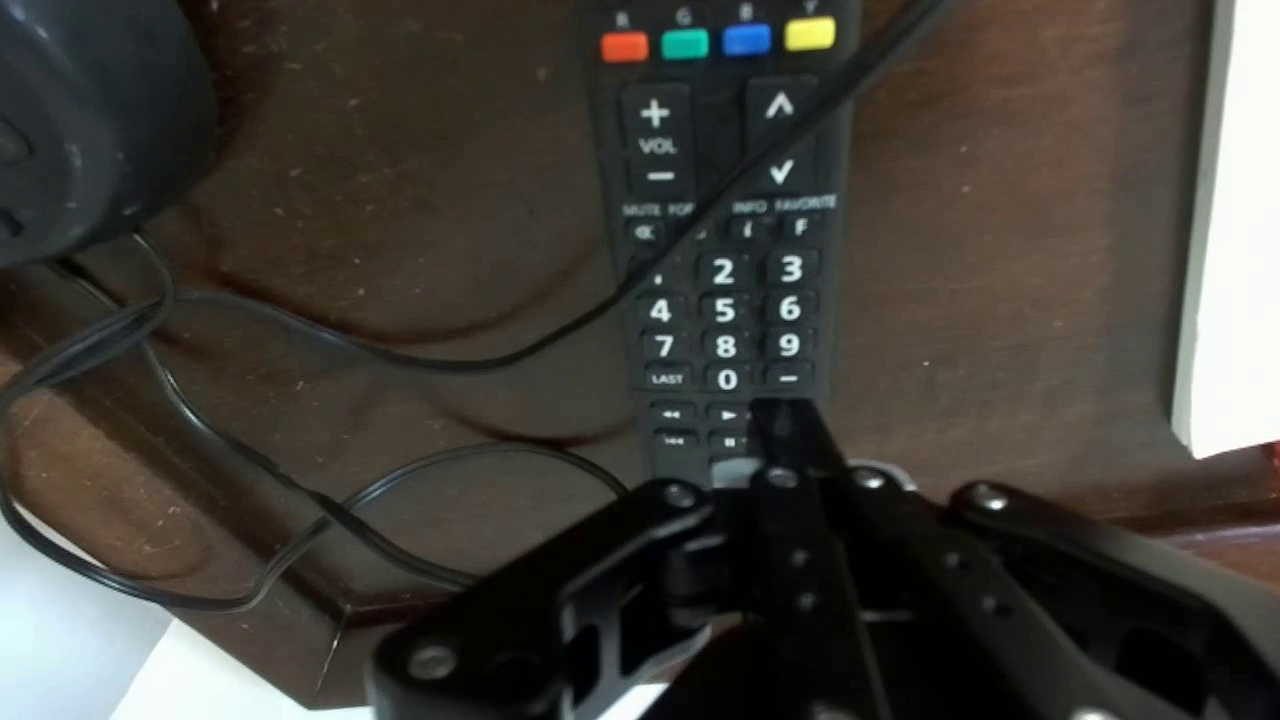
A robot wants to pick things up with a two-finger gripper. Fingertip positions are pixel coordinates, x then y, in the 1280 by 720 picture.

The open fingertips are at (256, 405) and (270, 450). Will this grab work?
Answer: Yes

